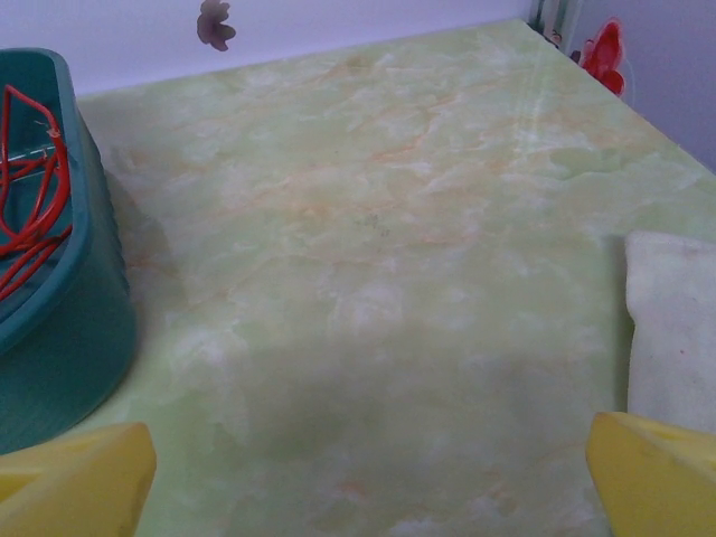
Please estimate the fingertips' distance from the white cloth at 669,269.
15.8 cm
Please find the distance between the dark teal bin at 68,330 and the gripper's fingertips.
11.0 cm
